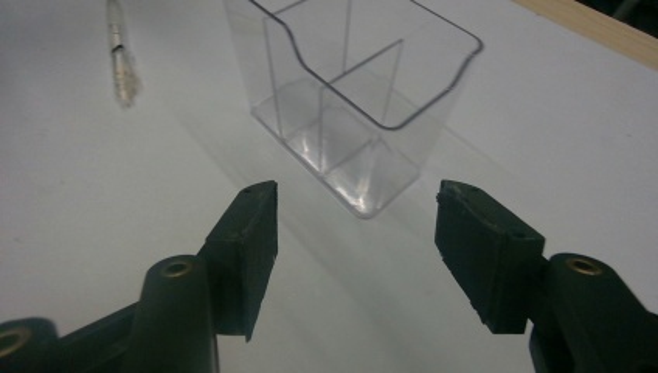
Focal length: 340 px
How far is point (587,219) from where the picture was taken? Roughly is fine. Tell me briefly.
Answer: Roughly 215 mm.
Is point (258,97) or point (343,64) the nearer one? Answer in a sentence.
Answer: It looks like point (258,97) is nearer.
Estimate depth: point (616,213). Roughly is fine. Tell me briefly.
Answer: Depth: 218 mm.
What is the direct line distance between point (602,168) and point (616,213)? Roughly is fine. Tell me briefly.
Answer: Close to 36 mm.
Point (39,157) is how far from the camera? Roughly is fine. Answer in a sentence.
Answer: That's 234 mm.
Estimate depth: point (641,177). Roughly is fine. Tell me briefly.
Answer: Depth: 232 mm.
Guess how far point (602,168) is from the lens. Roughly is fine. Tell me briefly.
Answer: 236 mm or so.
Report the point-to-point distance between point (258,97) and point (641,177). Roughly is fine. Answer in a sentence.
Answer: They're about 270 mm apart.
